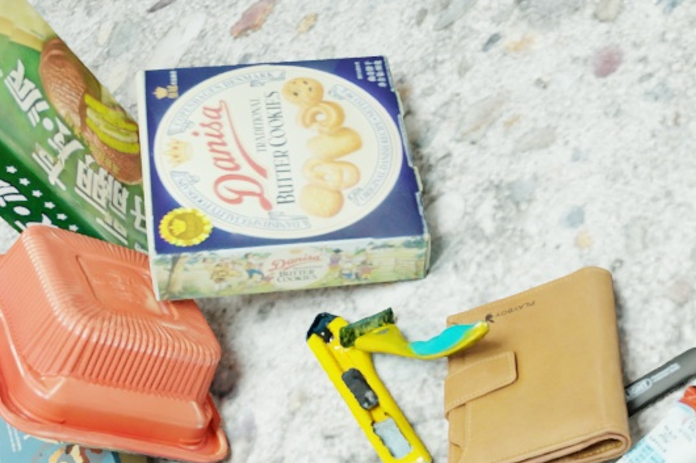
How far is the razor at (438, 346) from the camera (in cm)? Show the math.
Edge pixels: (343, 324), (476, 341)
True size across the line of sight ≈ 8.1 cm
Size in pixels = √((476 - 343)² + (341 - 324)²) = 134 px
Focal length ≈ 1200 px
Distance from the camera = focal length × true size / size in pixels = 1200 × 8.1 / 134 = 72.5 cm
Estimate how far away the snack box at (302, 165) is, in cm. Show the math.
Edge pixels: (146, 181), (421, 183)
True size across the line of sight ≈ 18.7 cm
Size in pixels = √((421 - 146)² + (183 - 181)²) = 275 px
Distance from the camera = focal length × true size / size in pixels = 1200 × 18.7 / 275 = 81.6 cm
